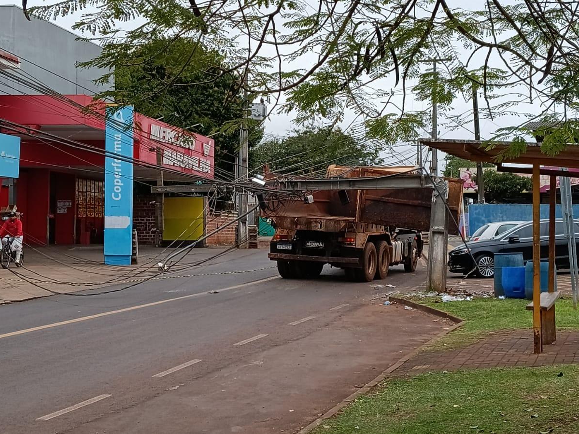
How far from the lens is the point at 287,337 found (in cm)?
1049

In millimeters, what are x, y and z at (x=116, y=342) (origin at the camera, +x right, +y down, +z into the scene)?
(-2349, 1703, 9920)

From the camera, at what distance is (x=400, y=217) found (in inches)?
711

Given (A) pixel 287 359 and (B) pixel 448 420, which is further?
(A) pixel 287 359

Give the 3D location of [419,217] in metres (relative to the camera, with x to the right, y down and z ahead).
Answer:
(3.24, 0.01, 17.98)

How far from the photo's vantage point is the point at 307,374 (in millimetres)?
8060

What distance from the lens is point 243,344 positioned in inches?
386

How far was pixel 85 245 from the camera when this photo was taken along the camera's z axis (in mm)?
32538

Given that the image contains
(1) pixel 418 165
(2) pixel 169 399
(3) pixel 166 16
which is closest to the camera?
(3) pixel 166 16

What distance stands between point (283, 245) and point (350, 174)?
103 inches

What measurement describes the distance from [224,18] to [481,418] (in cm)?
378

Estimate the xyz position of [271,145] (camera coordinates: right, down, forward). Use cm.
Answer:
(-101, -409, 4134)

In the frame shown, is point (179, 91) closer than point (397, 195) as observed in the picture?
Yes

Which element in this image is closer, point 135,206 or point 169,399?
point 169,399

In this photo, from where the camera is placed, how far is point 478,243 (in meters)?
19.4

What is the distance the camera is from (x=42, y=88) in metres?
9.49

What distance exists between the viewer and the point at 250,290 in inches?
651

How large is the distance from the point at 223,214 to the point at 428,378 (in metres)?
31.4

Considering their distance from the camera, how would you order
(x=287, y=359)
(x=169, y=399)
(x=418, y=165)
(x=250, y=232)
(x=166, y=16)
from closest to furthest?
(x=166, y=16)
(x=169, y=399)
(x=287, y=359)
(x=418, y=165)
(x=250, y=232)

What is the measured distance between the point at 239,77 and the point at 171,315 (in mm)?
6796

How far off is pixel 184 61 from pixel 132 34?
0.47 meters

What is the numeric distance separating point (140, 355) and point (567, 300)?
26.2 ft

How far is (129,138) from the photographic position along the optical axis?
22.6 m
